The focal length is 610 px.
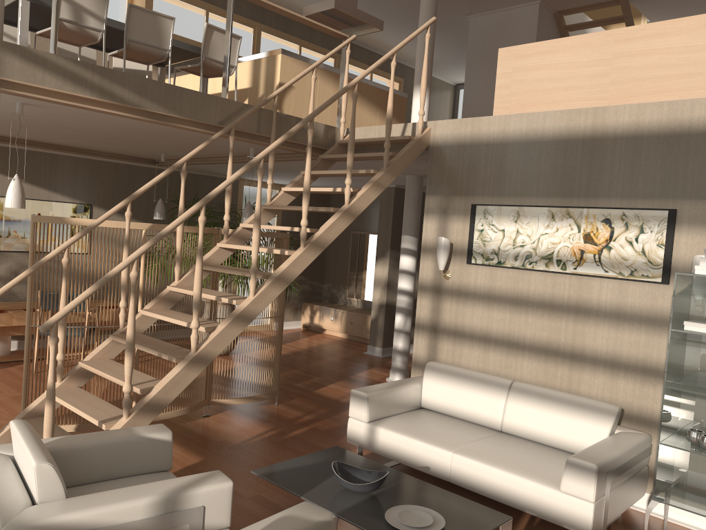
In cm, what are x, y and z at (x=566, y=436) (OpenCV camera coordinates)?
(136, 110, 391)

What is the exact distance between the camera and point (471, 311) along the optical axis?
16.3ft

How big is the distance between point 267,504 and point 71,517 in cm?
166

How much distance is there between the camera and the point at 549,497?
3.34 metres

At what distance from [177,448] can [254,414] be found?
1.05 m

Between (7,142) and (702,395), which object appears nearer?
(702,395)

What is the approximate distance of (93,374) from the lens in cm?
424

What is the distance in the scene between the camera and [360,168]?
6.65 metres

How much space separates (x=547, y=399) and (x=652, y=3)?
6.73 metres

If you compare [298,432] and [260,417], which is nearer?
[298,432]

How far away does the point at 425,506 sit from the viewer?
3163mm

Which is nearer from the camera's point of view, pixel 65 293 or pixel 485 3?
pixel 65 293

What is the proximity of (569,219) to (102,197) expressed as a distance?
232 inches

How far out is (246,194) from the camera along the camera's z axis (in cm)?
951

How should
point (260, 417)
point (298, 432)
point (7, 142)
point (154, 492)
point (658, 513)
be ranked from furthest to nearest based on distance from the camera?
point (7, 142) → point (260, 417) → point (298, 432) → point (658, 513) → point (154, 492)

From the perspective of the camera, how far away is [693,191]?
3.89m

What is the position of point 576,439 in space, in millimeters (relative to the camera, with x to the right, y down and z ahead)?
(1411, 1105, 3867)

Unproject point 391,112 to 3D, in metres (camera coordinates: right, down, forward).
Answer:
(0.31, -1.22, 4.90)

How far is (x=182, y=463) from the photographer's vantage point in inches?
167

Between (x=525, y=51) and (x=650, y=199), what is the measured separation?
1.64m

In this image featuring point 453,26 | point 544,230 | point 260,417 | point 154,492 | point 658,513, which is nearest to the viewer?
point 154,492

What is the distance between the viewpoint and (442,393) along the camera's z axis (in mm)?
4568

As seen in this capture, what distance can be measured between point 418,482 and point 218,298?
1763mm
